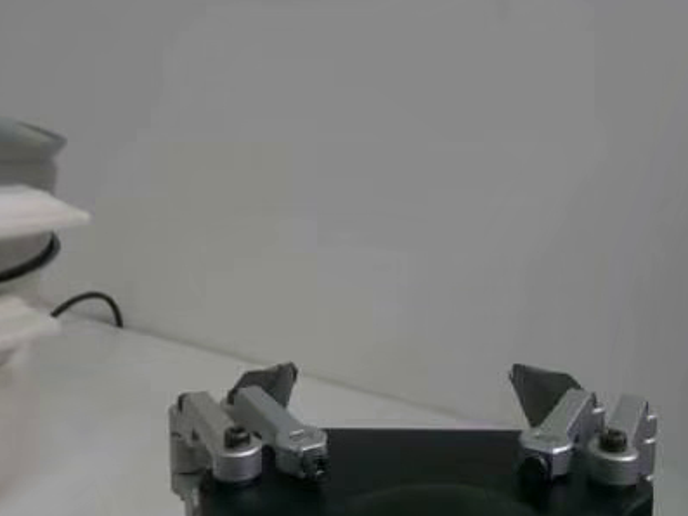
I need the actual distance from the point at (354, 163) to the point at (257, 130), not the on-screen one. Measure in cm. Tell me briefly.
A string stretched from the point at (354, 163) to the point at (257, 130) would measure 10.6 centimeters.
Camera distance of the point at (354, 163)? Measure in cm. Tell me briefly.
Looking through the camera, the point at (354, 163) is about 55.0 centimeters away.
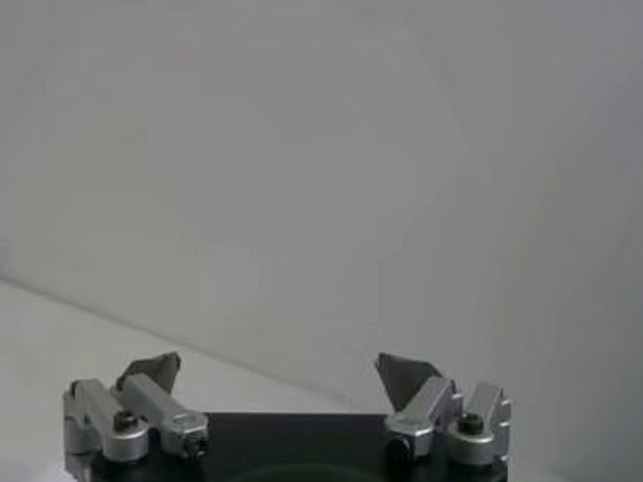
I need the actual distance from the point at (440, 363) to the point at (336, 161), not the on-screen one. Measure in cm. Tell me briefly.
A string stretched from the point at (440, 363) to the point at (336, 161) would measure 21.6 centimeters.
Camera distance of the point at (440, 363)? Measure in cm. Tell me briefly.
Looking through the camera, the point at (440, 363) is about 51.5 centimeters away.
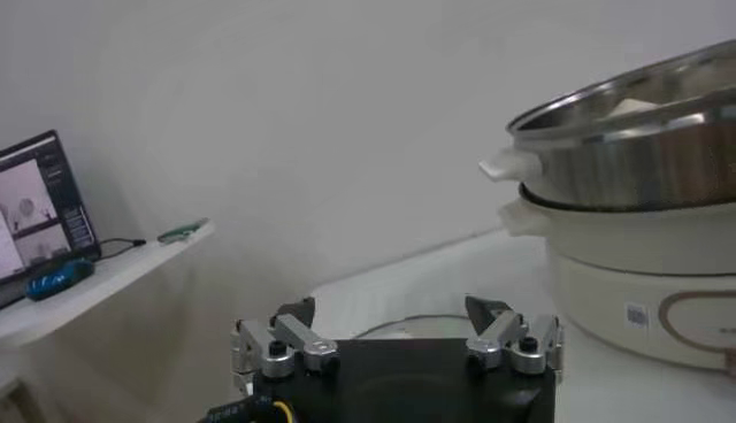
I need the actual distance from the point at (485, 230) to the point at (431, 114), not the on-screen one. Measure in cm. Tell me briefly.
A string stretched from the point at (485, 230) to the point at (431, 114) would measure 24.3 centimeters.
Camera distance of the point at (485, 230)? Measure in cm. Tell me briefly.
Looking through the camera, the point at (485, 230) is about 72.8 centimeters away.
